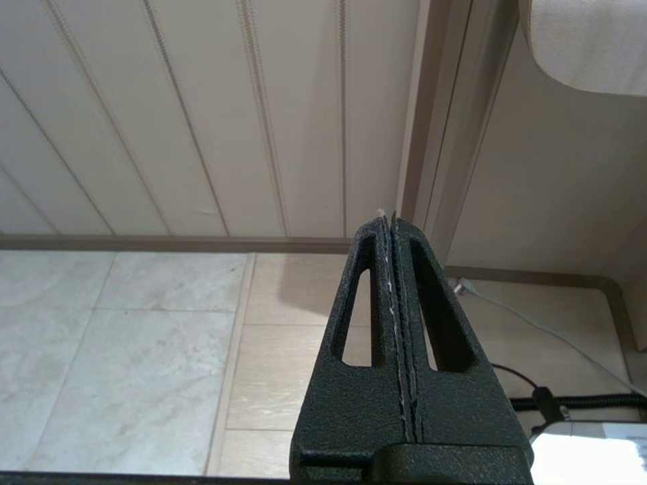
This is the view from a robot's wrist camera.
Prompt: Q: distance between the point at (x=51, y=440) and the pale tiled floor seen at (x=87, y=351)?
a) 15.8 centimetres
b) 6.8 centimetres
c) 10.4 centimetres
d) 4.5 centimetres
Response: a) 15.8 centimetres

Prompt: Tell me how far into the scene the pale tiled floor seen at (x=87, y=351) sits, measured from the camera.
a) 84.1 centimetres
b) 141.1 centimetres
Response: a) 84.1 centimetres

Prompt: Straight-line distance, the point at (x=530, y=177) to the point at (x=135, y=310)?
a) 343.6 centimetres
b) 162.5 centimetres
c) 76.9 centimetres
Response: c) 76.9 centimetres

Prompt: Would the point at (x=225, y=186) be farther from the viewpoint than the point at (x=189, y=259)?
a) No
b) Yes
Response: a) No

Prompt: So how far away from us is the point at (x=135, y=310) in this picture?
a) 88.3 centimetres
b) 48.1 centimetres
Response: a) 88.3 centimetres

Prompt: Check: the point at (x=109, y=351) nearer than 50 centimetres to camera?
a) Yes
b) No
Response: b) No

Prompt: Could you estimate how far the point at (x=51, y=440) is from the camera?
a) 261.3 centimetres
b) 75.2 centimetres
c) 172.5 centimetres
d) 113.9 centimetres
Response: b) 75.2 centimetres

